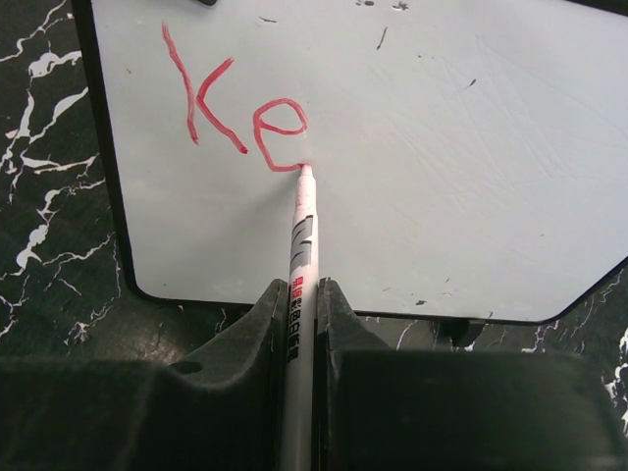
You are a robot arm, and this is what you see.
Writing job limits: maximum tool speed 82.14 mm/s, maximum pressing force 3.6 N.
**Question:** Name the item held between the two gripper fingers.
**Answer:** A white marker

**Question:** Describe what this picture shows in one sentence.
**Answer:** A gripper holds a white marker against a whiteboard where the letters "Ke" are written in red, with a dark, white-veined surface behind the board.

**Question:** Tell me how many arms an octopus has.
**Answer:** An octopus has eight arms.

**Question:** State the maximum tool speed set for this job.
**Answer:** 82.14 mm/s

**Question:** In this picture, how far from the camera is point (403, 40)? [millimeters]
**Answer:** 150

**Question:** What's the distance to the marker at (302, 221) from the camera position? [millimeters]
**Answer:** 161

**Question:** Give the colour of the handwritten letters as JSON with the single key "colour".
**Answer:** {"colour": "red"}

